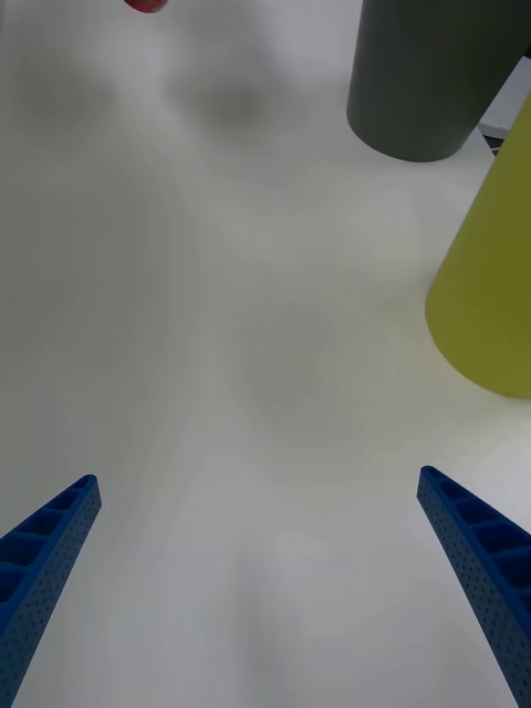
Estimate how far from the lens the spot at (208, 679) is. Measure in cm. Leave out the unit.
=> 27.1
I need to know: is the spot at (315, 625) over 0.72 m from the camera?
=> No
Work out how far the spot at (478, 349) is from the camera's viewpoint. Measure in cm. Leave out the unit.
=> 38.2
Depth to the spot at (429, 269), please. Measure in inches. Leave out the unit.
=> 18.6
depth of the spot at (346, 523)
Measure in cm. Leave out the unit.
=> 32.9
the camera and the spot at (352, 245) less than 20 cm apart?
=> No
